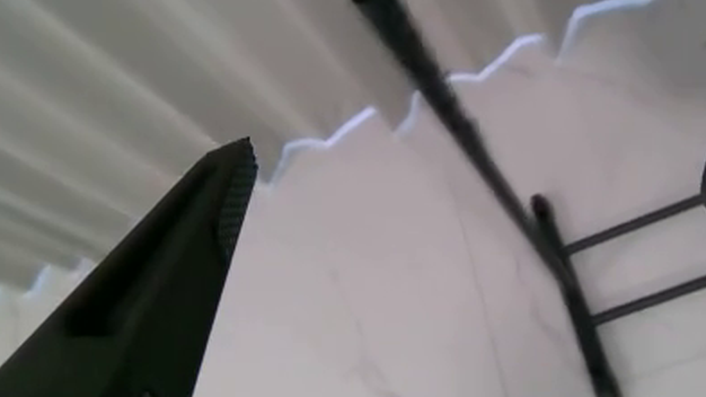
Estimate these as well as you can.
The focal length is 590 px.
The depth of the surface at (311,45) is 1.256 m.
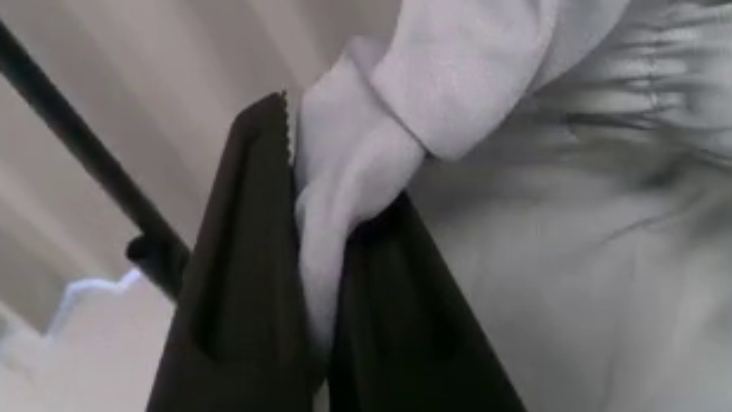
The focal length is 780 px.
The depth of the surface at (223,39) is 1.181 m.
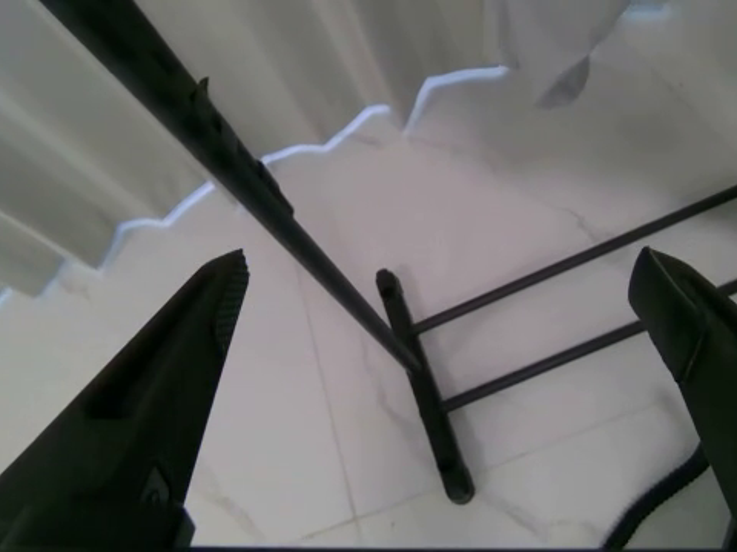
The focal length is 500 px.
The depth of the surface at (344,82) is 1.049 m.
